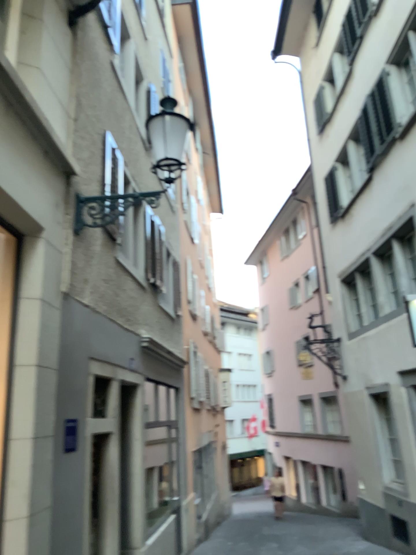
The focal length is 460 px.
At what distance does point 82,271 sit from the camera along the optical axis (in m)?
4.57

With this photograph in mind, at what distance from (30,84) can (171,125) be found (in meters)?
1.32

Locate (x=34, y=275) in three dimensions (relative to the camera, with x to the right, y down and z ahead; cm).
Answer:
(-141, -1, 372)

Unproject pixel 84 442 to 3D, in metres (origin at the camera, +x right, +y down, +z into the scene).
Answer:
(-1.18, 1.58, 4.38)

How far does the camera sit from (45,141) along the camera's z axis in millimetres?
3955

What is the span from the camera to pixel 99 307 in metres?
4.80

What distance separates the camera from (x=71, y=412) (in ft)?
13.6

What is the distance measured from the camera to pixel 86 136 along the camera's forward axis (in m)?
4.87

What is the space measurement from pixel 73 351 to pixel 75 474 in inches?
43.1

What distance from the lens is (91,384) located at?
4.65 metres

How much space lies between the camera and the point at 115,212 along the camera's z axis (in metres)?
4.78

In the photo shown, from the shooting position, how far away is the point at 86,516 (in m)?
4.30

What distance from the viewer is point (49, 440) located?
367 cm

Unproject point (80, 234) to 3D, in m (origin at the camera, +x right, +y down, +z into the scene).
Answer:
(-1.28, -0.42, 4.57)
